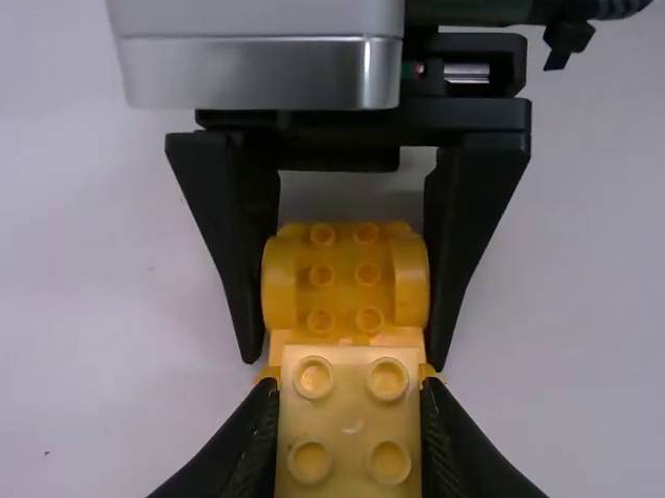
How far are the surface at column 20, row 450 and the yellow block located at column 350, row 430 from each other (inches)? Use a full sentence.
Going straight from the surface at column 20, row 450 to the yellow block located at column 350, row 430 covers 5.3 inches.

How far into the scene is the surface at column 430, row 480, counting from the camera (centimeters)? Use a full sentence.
Relative to the camera, the surface at column 430, row 480 sits at a depth of 7.9 centimeters.

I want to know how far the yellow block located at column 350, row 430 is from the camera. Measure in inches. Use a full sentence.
Relative to the camera, the yellow block located at column 350, row 430 sits at a depth of 3.6 inches.

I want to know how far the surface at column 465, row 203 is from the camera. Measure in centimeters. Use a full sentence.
Relative to the camera, the surface at column 465, row 203 sits at a depth of 11.0 centimeters.

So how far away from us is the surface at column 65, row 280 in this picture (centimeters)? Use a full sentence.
Measured from the camera, the surface at column 65, row 280 is 18.3 centimeters away.

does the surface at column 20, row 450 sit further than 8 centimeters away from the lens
yes

